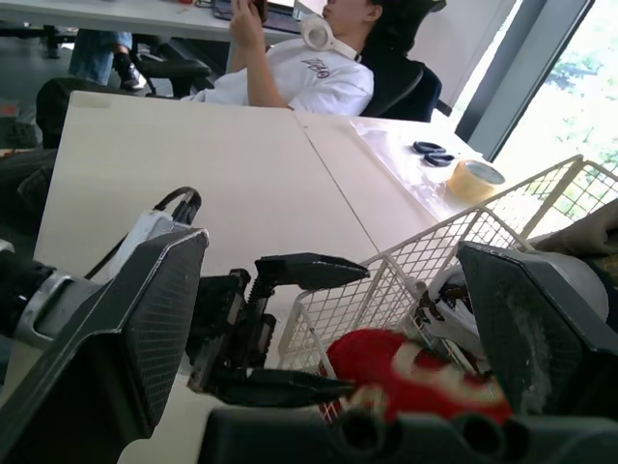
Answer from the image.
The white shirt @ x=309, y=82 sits 0.906 meters from the camera.
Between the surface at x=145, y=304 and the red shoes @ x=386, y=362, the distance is 0.195 meters.
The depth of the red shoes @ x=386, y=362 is 0.233 meters.
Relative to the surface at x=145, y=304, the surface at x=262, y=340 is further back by 0.185 meters.
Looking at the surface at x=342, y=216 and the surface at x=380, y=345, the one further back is the surface at x=342, y=216.
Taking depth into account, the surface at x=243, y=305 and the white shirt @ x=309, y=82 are 0.770 meters apart.
